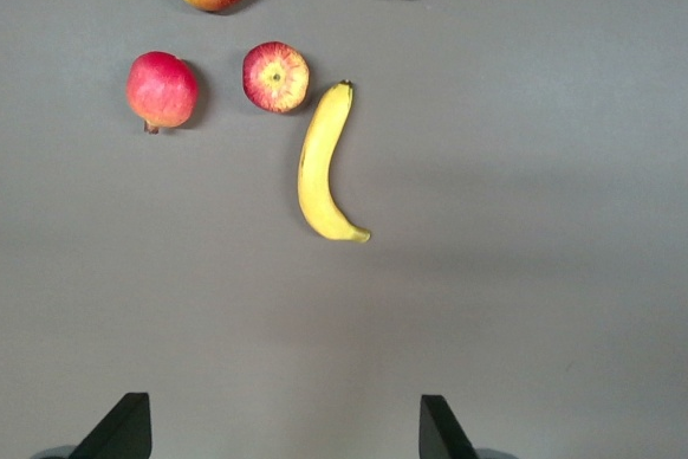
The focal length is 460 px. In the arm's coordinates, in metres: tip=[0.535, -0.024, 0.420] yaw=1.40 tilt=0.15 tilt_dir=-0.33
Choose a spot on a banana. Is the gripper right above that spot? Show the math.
Banana: pixel (322, 213)
Where the gripper would land: (312, 219)
Offset right in the picture ≈ 0.012 m
Offset up in the picture ≈ 0.008 m
Picture right, in the arm's axes = (cos(yaw), sin(yaw)) = (cos(1.40), sin(1.40)) = (0.170, 0.985)
Picture up, in the arm's axes = (-sin(yaw), cos(yaw)) = (-0.985, 0.170)
Move = offset right · picture right + offset up · picture up = 0.012 · (0.170, 0.985) + 0.008 · (-0.985, 0.170) = (-0.006, 0.013) m
Goal = tip + move = (0.535, -0.024) + (-0.006, 0.013) = (0.529, -0.011) m
Length of the move = √((-0.006)² + 0.013²) = 0.014 m
Lined up (within 0.02 m)? 0.014 < 0.02, so yes
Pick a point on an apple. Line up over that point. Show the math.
Apple: pixel (277, 71)
Where the gripper would land: (312, 219)
Offset right in the picture ≈ -0.032 m
Offset up in the picture ≈ 0.164 m
Picture right, in the arm's axes = (cos(yaw), sin(yaw)) = (cos(1.40), sin(1.40)) = (0.170, 0.985)
Picture up, in the arm's axes = (-sin(yaw), cos(yaw)) = (-0.985, 0.170)
Move = offset right · picture right + offset up · picture up = -0.032 · (0.170, 0.985) + 0.164 · (-0.985, 0.170) = (-0.167, -0.004) m
Goal = tip + move = (0.535, -0.024) + (-0.167, -0.004) = (0.368, -0.028) m
Length of the move = √((-0.167)² + (-0.004)²) = 0.167 m
Lined up already (within 0.02 m)? 0.167 ≥ 0.02, so no
